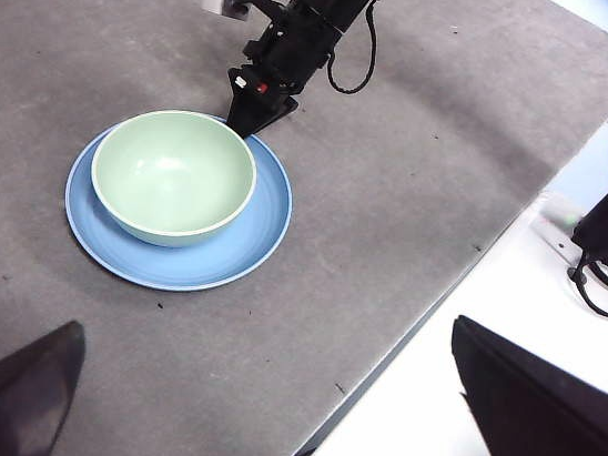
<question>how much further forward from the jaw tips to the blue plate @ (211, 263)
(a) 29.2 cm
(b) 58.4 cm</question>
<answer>(a)</answer>
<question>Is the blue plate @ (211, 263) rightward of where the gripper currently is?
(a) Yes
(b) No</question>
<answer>(b)</answer>
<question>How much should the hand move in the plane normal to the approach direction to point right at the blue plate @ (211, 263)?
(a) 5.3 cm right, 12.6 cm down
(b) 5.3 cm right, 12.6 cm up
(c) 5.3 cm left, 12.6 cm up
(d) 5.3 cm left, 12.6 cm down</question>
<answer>(d)</answer>
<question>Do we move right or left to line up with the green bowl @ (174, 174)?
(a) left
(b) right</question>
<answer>(a)</answer>
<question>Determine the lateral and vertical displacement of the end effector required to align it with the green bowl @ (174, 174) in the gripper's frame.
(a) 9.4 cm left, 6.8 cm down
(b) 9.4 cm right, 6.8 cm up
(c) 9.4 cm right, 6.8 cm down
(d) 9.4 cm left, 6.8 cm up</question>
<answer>(a)</answer>
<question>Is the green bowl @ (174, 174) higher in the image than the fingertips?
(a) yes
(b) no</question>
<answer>(a)</answer>
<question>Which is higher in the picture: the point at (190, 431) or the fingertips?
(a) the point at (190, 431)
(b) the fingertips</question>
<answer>(b)</answer>
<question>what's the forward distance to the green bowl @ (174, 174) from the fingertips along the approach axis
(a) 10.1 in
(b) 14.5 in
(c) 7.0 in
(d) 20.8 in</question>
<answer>(b)</answer>
